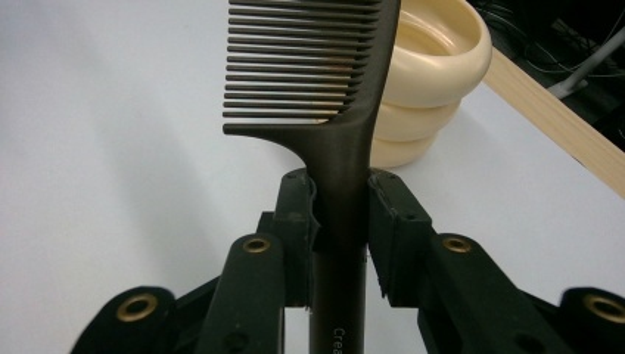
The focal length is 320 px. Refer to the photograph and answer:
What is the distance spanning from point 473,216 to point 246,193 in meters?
0.166

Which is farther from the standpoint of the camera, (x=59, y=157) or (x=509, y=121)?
(x=509, y=121)

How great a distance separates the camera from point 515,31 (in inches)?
59.05

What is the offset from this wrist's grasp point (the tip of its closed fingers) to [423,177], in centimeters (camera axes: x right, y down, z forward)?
(7.7, -0.6, 13.4)

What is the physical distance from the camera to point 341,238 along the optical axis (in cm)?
8.6

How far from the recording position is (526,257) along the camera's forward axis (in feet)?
0.738

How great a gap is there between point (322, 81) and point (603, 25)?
183.4cm

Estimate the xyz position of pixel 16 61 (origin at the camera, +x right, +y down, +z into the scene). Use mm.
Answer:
(-230, -90, 249)

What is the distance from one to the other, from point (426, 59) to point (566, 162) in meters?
0.199

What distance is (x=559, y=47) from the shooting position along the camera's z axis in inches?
58.44

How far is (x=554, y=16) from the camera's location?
125.0cm

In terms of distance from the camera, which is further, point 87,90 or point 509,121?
point 509,121

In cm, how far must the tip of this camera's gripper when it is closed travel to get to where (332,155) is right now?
3.4

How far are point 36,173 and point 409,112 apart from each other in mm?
239

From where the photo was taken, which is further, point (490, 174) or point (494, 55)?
point (494, 55)

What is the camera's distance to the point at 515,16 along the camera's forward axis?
4.870ft

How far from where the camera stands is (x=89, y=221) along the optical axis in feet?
0.640

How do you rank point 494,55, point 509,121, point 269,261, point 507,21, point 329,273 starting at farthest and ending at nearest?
1. point 507,21
2. point 494,55
3. point 509,121
4. point 329,273
5. point 269,261

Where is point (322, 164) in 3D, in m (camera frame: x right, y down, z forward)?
(0.003, -0.003, 0.081)

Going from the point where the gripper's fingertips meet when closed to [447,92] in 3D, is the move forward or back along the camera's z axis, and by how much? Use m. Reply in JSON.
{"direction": "forward", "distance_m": 0.063}

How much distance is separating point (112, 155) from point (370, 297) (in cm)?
19.6

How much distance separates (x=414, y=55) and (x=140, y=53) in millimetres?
230

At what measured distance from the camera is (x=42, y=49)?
25.9cm

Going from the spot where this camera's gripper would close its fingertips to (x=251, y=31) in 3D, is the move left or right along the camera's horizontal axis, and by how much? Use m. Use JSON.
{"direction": "left", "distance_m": 0.024}

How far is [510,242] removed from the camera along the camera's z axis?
0.229 metres

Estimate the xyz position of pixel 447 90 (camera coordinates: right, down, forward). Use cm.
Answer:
(7.4, -4.7, 17.4)

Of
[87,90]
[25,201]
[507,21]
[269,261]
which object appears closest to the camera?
[269,261]
